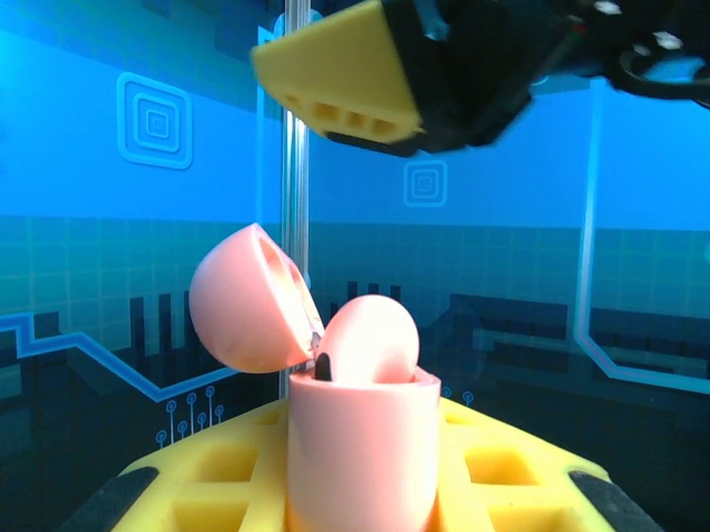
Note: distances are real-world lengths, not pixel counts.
how far apart the spot at pixel (118, 22) and the spot at pixel (49, 243)
Reply in plain English.
About 29.2 cm.
Which of the spot at pixel (200, 172) or the case at (364, 443) is the shorter distance from the camera? Reply in plain English.
Looks like the case at (364, 443).
Tell me the distance from the camera to the spot at pixel (118, 22). Reply in plain English.
The depth is 54.3 cm.
For my depth test, please say which of the spot at pixel (474, 469) and the spot at pixel (578, 427) is the farther object. Reply in plain English.
I think the spot at pixel (578, 427).
Quick one: depth of the spot at pixel (49, 243)? Reply in plain English.
It's 49.0 cm away.
